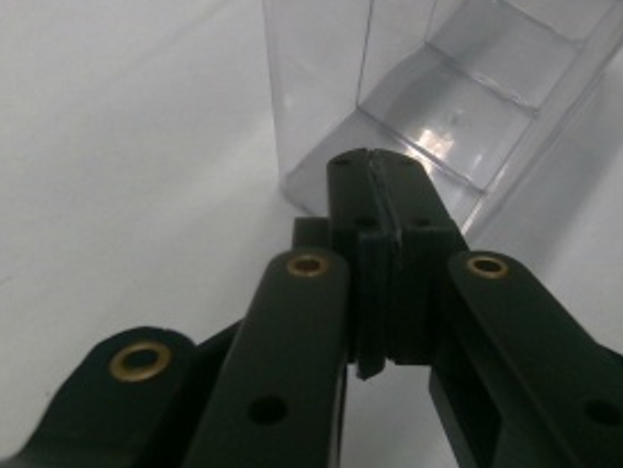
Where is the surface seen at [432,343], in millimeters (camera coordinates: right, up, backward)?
(22, -20, -89)

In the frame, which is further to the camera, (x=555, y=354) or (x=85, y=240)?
(x=85, y=240)

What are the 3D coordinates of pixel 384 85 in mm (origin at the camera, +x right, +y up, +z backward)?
(26, 53, -177)

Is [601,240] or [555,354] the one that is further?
[601,240]

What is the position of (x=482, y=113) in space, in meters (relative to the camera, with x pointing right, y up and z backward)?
(0.060, 0.042, -0.171)

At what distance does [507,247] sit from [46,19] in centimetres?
18.6

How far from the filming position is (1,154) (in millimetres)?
163

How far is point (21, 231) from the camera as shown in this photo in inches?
5.94

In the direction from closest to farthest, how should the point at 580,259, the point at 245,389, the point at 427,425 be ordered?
the point at 245,389
the point at 427,425
the point at 580,259

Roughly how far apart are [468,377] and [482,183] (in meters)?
0.095

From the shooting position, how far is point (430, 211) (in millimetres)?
94

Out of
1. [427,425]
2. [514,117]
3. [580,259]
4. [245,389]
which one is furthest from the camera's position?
[514,117]

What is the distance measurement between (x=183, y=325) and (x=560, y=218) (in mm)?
119

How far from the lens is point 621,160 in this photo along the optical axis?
6.43 inches

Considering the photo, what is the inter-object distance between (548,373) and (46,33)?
0.203 meters

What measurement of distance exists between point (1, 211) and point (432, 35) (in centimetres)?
16.0

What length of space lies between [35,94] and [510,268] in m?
0.168

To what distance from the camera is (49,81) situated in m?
0.178

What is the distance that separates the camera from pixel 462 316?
7.4 centimetres

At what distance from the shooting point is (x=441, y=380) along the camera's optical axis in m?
0.086

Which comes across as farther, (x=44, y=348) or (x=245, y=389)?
(x=44, y=348)

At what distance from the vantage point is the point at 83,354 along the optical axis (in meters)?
0.135

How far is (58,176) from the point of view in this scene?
16.0 cm
